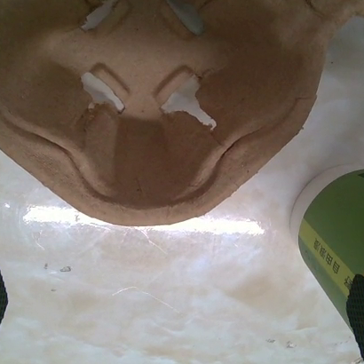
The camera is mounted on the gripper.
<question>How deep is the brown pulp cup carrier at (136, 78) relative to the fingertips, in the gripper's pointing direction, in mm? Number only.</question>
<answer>81</answer>
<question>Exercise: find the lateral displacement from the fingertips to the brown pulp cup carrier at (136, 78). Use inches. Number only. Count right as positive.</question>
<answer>-0.7</answer>
